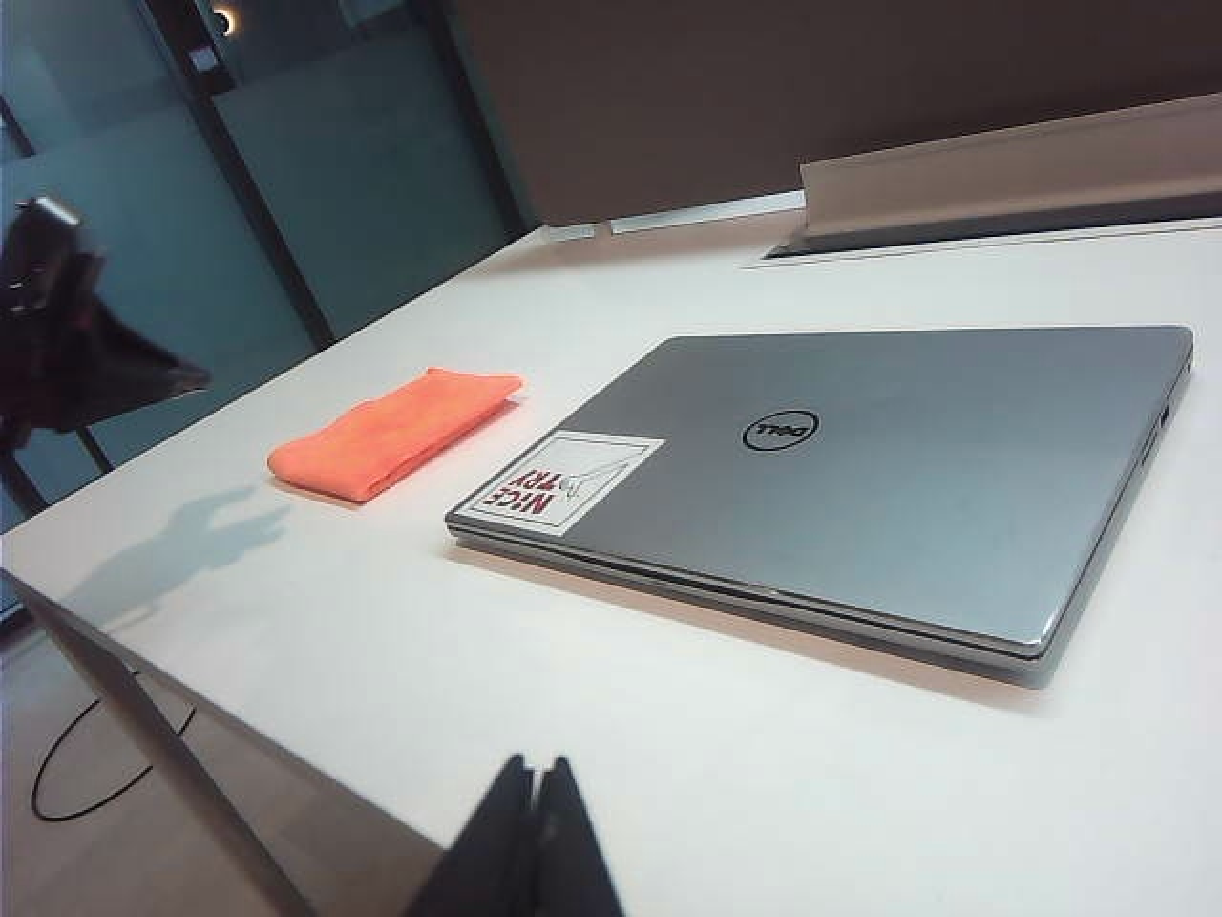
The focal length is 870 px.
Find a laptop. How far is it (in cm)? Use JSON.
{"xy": [905, 491], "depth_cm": 36.8}
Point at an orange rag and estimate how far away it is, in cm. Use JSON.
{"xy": [392, 434], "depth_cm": 65.6}
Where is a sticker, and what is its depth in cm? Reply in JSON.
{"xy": [554, 486], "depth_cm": 47.9}
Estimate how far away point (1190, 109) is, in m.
0.603
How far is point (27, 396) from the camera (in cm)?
48.2
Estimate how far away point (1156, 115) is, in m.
0.618
